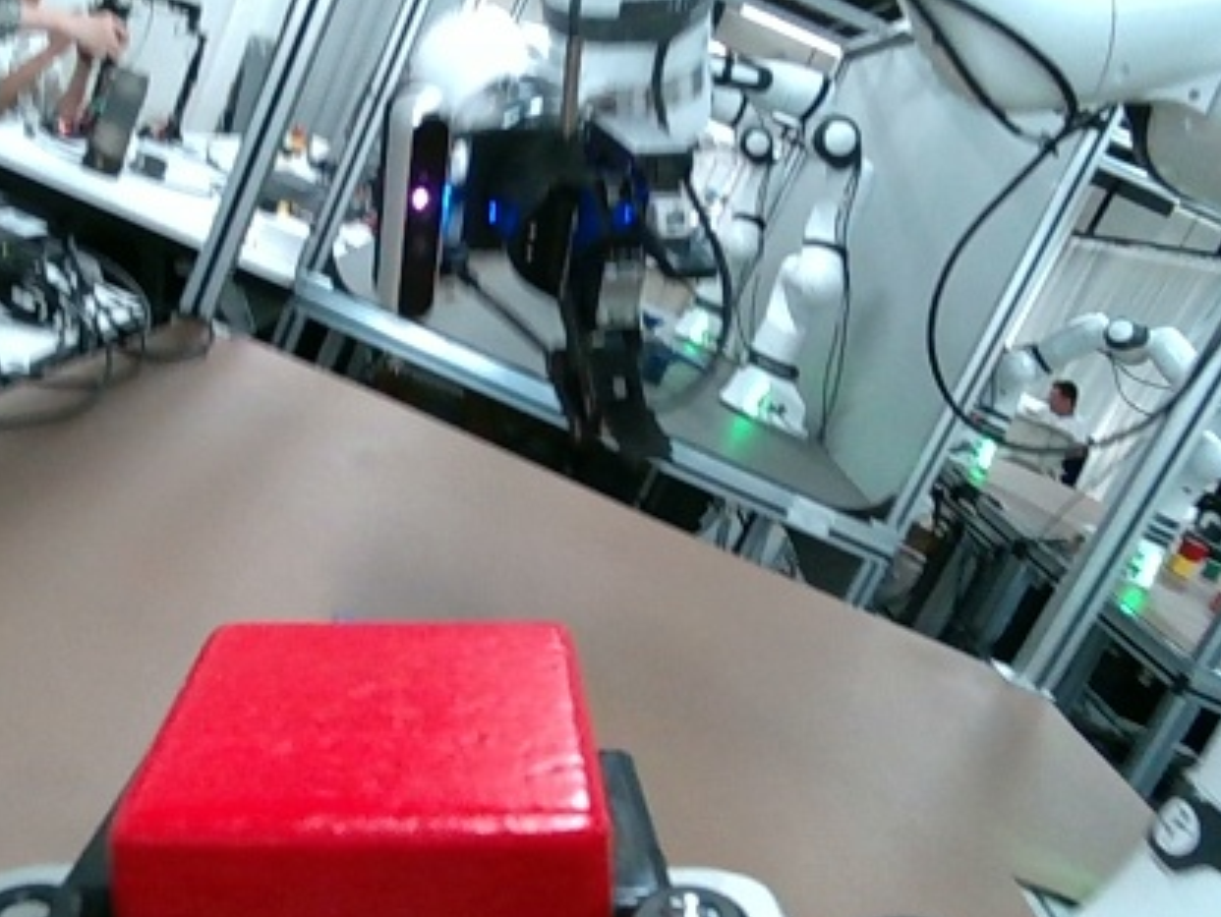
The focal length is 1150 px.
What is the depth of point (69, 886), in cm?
12.0
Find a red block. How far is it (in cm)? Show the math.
Location: (361, 835)
Opposite edges: (113, 847), (609, 847)
Size in pixels = 609 - 113 = 496 px
Real size ~ 4.6 cm
Distance = focal length * real size / size in pixels = 1150 * 4.6 / 496 = 10.7 cm
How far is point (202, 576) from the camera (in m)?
0.827
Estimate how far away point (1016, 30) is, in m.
0.541
